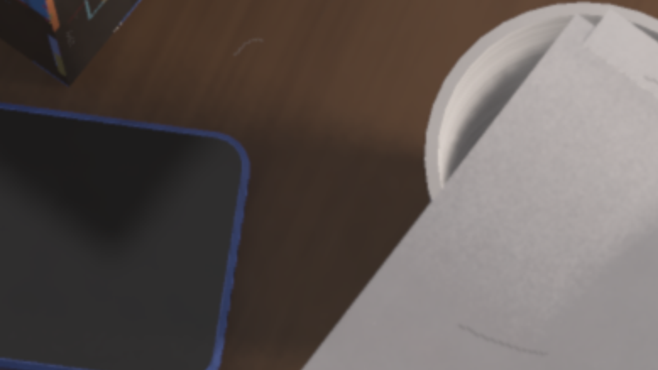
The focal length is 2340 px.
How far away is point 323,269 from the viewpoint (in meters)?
0.65

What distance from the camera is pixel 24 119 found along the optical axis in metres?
0.65

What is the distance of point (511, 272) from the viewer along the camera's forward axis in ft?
1.08

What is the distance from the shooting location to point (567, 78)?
336mm

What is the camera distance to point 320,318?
643mm

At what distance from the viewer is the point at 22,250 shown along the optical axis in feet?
2.09

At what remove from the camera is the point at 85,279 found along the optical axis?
0.64 meters
